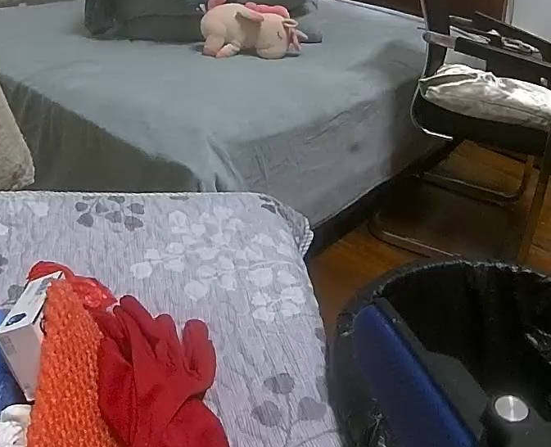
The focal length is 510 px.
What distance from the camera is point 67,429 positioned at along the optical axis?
25.8cm

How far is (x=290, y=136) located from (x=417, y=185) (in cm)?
91.1

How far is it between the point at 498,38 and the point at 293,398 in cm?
151.1

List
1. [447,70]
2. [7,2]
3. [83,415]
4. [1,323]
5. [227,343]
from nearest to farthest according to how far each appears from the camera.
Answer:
[83,415]
[1,323]
[227,343]
[447,70]
[7,2]

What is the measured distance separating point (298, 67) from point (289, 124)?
14.54 inches

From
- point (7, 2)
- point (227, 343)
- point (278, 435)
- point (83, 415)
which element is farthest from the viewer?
point (7, 2)

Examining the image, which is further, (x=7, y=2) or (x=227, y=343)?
(x=7, y=2)

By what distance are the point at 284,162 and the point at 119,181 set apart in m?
0.34

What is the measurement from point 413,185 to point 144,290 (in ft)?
4.89

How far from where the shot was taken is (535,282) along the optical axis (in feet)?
1.73

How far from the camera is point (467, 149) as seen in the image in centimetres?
217.4

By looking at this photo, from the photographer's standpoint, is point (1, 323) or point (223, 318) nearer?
point (1, 323)

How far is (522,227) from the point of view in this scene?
1620 mm

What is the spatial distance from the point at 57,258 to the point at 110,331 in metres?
0.19

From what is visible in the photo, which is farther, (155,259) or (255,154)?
(255,154)

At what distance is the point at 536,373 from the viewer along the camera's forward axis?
1.714 ft

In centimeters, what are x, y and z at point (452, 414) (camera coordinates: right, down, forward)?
(3.5, 3.6, 8.6)

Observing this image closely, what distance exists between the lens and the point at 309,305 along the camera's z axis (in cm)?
48.9

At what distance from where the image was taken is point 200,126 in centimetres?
91.4

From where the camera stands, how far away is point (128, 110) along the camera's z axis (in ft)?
3.19

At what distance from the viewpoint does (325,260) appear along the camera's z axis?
1.40 metres

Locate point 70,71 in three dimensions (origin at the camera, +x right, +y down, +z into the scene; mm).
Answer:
(-515, -385, 1156)

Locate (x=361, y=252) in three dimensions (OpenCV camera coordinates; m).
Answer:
(0.251, 0.086, 1.445)
